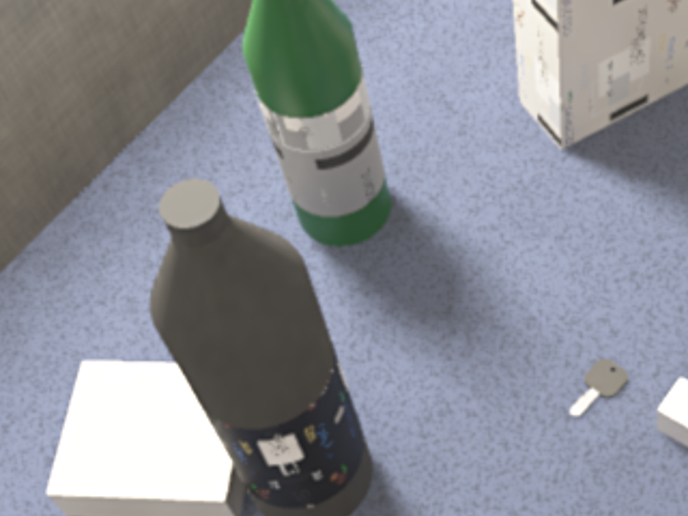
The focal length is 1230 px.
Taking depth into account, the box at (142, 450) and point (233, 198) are 25.0 centimetres apart.
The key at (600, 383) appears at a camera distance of 86.0 centimetres.
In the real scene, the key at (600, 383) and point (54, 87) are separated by 57.9 centimetres, point to point.
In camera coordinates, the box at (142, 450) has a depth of 85.0 centimetres.
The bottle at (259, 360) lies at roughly 65.5 centimetres from the camera.
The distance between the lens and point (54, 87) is 114.8 centimetres.
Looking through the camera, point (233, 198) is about 101.8 centimetres away.
